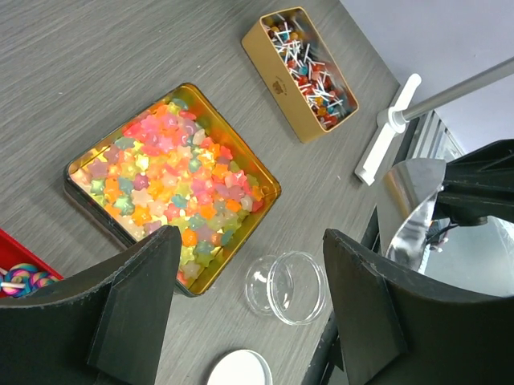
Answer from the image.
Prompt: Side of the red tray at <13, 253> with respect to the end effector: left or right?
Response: left

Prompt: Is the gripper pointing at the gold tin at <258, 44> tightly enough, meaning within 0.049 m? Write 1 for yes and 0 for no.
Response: 0

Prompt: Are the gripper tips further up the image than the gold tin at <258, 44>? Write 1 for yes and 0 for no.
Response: 0

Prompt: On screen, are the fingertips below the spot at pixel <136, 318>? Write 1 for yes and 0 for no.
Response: 0

